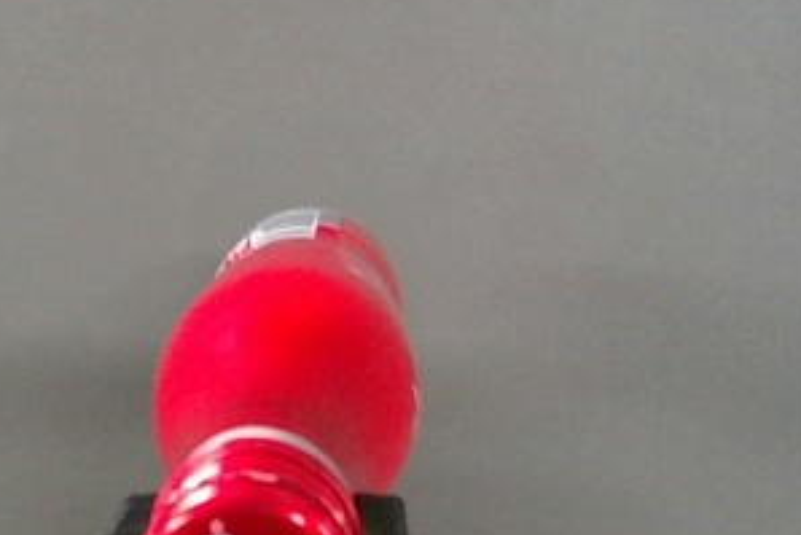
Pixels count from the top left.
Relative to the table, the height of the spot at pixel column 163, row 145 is 0.0 centimetres.
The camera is 40.4 centimetres above the table.
